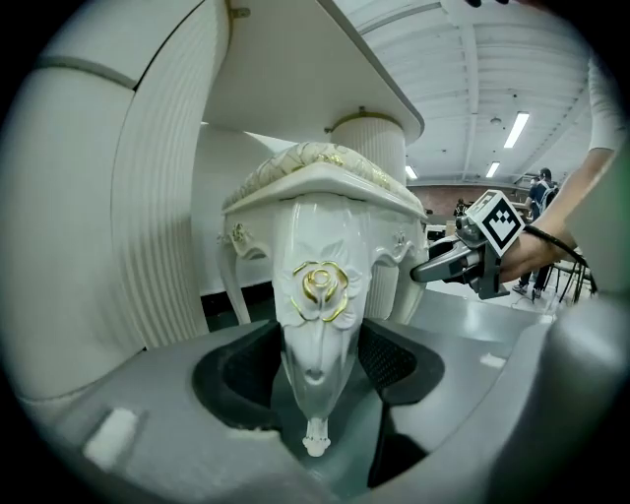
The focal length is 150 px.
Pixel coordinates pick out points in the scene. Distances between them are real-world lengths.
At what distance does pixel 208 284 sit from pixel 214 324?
0.149 meters

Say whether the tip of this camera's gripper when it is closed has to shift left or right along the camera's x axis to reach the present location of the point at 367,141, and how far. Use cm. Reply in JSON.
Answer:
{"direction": "right", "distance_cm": 14.6}

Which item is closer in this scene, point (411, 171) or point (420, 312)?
point (420, 312)

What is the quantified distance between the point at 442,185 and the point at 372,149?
6546mm

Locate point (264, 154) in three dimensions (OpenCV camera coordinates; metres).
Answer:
(-0.229, -0.414, 0.560)

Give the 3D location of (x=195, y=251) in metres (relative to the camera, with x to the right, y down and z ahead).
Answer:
(-0.429, 0.009, 0.438)

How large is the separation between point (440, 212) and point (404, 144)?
6001 mm

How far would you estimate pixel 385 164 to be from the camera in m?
0.387

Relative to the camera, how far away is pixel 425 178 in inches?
190.44

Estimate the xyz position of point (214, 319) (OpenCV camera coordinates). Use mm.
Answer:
(-371, 255, 443)

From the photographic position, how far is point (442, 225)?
280.9cm

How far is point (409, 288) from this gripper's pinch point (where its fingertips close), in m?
0.200

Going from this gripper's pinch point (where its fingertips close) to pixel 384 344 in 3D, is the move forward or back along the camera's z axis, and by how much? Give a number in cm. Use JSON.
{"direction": "back", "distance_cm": 4.8}

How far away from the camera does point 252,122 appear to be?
0.421 metres

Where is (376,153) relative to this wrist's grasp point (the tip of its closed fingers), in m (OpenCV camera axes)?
(0.171, -0.342, 0.272)

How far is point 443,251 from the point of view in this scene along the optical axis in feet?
0.782

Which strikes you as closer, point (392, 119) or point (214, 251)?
point (392, 119)

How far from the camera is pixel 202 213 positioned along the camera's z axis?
1.443ft

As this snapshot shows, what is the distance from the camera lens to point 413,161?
4.037 m

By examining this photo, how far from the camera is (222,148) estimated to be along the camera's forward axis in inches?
17.33

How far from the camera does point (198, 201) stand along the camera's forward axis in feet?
1.392

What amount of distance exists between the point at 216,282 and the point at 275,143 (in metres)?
0.649

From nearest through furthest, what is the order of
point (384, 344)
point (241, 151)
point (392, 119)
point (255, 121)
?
1. point (384, 344)
2. point (392, 119)
3. point (255, 121)
4. point (241, 151)

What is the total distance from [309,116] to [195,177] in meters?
0.448

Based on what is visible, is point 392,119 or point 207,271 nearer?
point 392,119

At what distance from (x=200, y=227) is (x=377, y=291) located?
0.622 m

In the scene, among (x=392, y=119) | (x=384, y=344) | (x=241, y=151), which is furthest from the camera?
(x=241, y=151)
